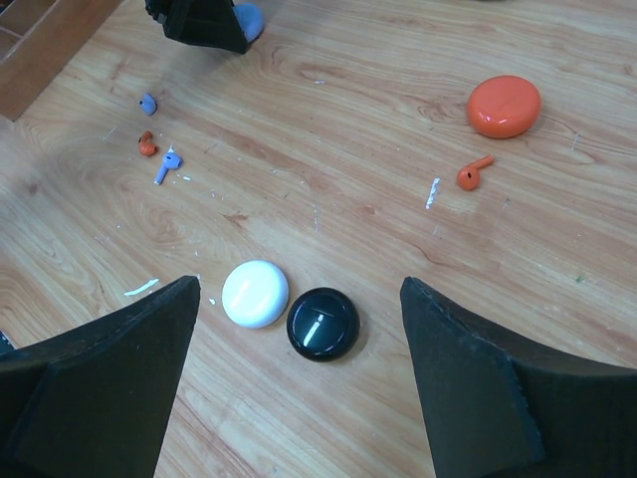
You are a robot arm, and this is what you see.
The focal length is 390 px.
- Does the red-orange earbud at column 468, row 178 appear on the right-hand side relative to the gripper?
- Yes.
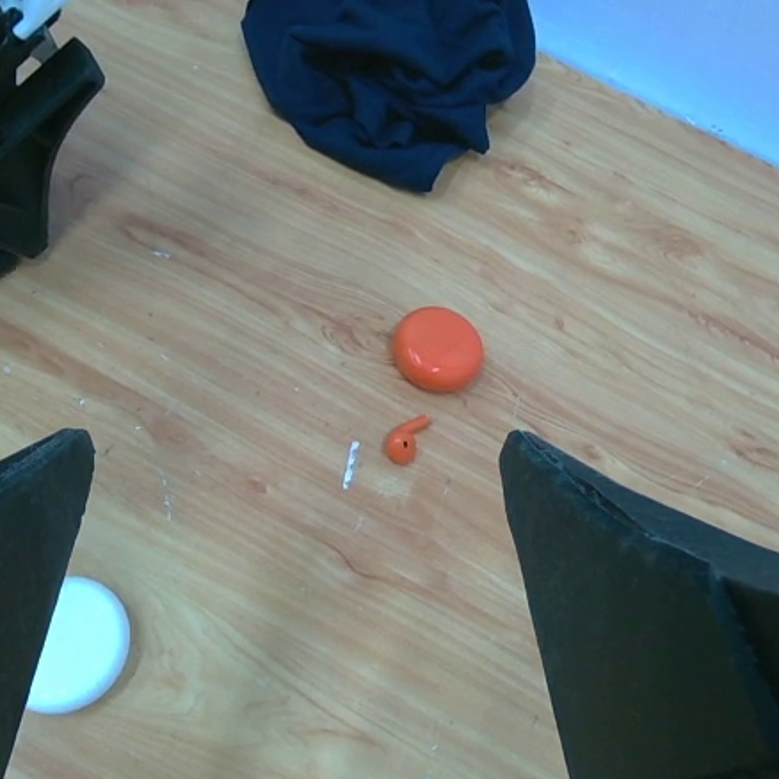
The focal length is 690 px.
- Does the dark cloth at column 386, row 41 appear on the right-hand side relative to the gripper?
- Yes.
